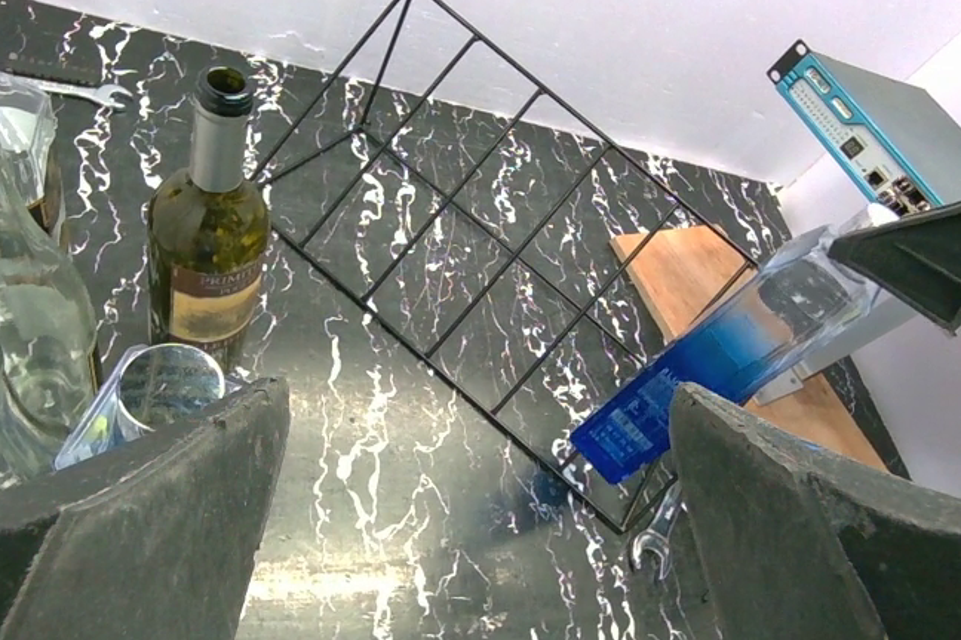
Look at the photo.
| the bottle seen at column 208, row 208 distance (gripper tips) | 295 mm |
